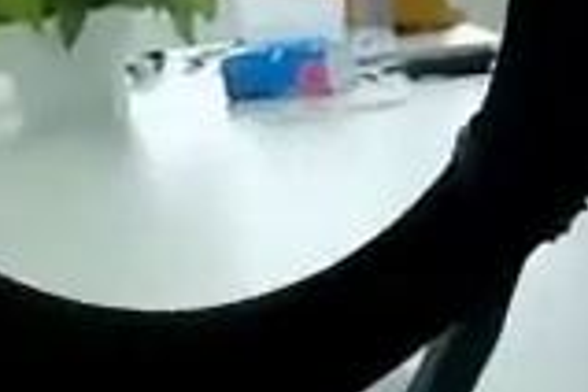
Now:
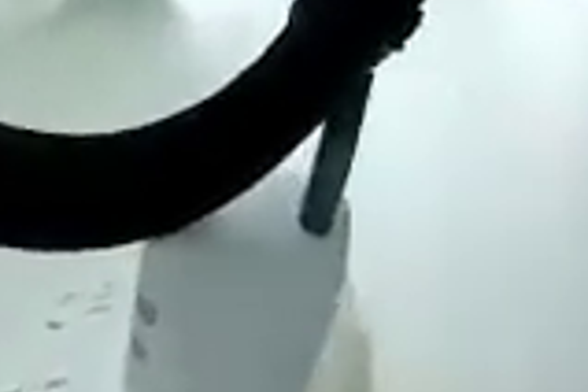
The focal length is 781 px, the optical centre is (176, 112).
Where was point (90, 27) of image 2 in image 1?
[53, 153]
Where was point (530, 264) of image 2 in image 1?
out of view
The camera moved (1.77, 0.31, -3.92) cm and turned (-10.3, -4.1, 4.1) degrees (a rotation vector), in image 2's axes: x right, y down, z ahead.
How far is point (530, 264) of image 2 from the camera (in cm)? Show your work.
Match in image 1: out of view, so can't triangulate
Estimated depth ≈ 22.7 cm
